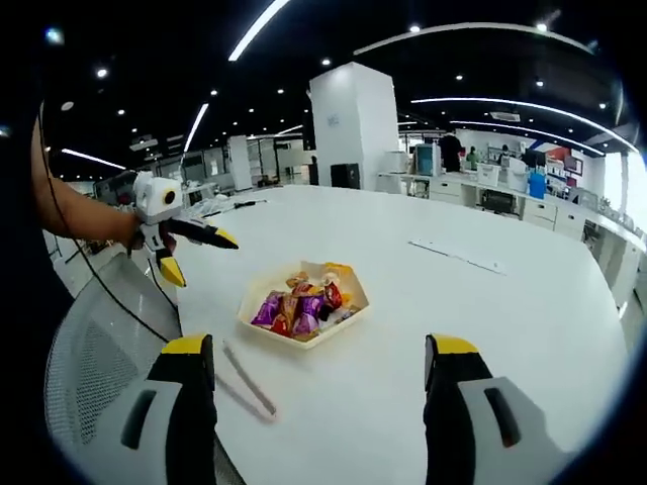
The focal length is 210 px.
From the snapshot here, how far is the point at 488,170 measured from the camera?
1.60m

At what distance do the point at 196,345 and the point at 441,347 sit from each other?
11.7cm

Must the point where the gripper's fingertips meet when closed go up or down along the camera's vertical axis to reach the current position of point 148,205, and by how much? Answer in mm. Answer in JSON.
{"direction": "up", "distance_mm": 112}

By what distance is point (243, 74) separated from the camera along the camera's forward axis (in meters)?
2.61

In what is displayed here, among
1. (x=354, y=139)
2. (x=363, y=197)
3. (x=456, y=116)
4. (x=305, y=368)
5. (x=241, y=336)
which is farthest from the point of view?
(x=456, y=116)

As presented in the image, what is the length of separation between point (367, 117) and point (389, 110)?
62.7 cm

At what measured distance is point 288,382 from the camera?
0.703 ft

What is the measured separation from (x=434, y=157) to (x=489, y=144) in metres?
5.16

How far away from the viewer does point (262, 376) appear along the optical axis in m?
0.22

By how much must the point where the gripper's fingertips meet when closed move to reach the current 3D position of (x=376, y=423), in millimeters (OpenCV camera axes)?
(45, 128, 27)

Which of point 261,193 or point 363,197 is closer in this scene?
point 363,197

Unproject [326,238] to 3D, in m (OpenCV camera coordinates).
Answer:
(0.014, -0.015, 0.629)

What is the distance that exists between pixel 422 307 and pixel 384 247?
249 mm

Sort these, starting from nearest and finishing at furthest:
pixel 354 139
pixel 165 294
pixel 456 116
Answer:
pixel 165 294 → pixel 354 139 → pixel 456 116

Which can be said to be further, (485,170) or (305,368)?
(485,170)

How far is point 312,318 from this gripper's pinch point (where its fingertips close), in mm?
163

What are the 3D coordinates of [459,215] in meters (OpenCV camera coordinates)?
(0.591, -0.122, 0.769)

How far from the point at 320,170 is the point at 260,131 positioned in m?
3.21

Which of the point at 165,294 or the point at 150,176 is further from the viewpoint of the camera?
the point at 165,294

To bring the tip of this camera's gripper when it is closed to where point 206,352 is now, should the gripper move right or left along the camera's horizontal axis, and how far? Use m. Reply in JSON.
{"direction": "left", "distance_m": 0.068}

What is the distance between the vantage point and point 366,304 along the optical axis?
29.9cm

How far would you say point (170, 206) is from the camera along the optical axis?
273mm

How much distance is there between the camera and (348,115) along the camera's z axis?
2706mm

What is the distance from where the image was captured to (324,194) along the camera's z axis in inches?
52.54

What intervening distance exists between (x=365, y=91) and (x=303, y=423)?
344.6cm

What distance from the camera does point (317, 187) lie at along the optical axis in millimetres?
1689

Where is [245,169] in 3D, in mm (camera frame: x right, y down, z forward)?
(-2236, -2211, 5742)
